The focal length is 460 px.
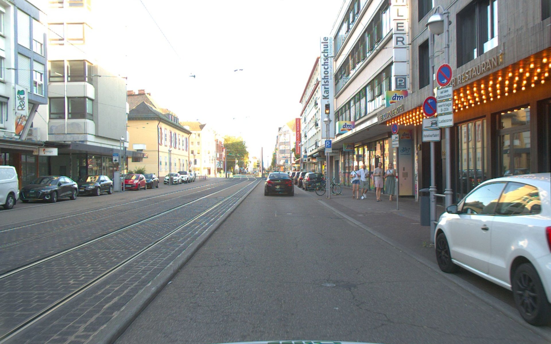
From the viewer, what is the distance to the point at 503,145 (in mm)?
13990

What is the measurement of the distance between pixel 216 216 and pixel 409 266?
8.41m

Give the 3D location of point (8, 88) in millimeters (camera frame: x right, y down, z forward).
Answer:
(-17214, -4885, 29414)

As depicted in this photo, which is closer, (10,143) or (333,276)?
(333,276)

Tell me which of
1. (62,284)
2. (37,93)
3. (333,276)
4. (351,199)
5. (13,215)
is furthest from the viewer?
(37,93)

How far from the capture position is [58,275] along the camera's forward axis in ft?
21.6

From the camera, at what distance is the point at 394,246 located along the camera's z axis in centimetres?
967

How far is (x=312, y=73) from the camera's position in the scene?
7092 cm

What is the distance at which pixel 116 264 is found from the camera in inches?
290

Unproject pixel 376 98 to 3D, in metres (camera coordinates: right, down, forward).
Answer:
(6.08, -4.26, 29.35)

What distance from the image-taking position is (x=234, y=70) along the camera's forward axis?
69.4 feet

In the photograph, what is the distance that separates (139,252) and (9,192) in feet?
53.2

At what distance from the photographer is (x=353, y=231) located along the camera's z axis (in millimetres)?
12151

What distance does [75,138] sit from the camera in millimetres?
42038

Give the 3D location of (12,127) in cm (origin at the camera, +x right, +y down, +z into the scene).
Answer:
(-1699, -252, 2945)

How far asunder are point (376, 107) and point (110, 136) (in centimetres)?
2922

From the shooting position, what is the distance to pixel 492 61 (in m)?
10.2

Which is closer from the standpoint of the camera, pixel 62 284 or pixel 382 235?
pixel 62 284

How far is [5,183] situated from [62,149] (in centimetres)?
1361

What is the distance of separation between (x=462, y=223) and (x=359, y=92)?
1141 inches

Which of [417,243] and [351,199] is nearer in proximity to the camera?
[417,243]

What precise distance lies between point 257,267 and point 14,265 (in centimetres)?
388

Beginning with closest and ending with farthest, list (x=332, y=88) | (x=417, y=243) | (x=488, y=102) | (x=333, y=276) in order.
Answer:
(x=333, y=276)
(x=417, y=243)
(x=488, y=102)
(x=332, y=88)
